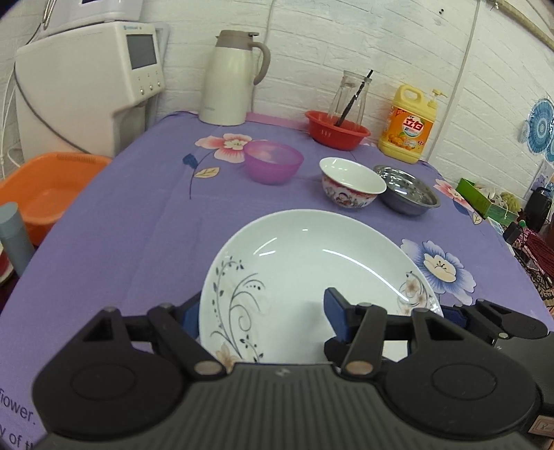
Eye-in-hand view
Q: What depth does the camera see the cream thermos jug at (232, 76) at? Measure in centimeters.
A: That's 53.8 cm.
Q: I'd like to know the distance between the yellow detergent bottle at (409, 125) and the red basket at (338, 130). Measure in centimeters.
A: Estimated: 26.1 cm.
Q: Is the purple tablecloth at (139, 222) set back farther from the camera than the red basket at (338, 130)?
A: Nope.
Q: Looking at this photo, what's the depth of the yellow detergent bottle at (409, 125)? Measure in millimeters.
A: 656 mm or so.
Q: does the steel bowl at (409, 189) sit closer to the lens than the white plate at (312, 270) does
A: Nope.
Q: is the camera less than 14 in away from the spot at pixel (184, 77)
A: Nope.
